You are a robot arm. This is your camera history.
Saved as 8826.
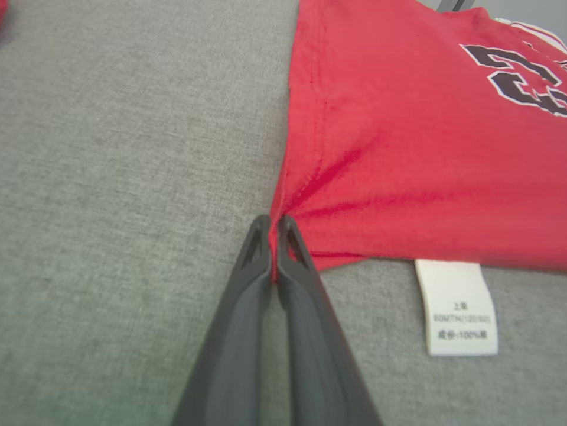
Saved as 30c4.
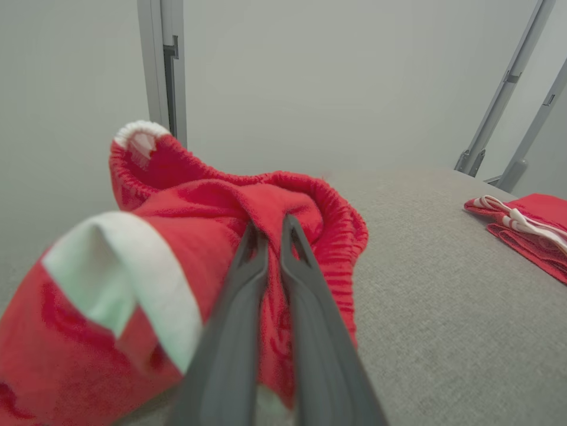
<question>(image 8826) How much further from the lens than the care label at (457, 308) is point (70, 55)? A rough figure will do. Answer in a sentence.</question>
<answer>Point (70, 55) sits 5 centimeters further back.</answer>
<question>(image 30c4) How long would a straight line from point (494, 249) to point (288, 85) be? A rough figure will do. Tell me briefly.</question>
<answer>Somewhere around 46 centimeters.</answer>
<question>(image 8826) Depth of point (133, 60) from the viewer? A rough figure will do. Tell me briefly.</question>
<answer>Looks like 15 centimeters.</answer>
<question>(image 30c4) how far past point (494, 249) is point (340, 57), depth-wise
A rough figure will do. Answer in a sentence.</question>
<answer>Point (340, 57) sits 31 centimeters further back.</answer>
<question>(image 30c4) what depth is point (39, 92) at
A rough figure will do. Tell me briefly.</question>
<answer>39 centimeters or so.</answer>
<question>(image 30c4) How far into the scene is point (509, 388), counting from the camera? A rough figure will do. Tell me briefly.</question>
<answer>18 centimeters, roughly.</answer>
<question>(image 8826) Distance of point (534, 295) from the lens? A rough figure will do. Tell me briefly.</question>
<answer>Depth: 11 centimeters.</answer>
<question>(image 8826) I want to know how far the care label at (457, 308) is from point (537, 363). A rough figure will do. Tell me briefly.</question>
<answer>Straight line: 3 centimeters.</answer>
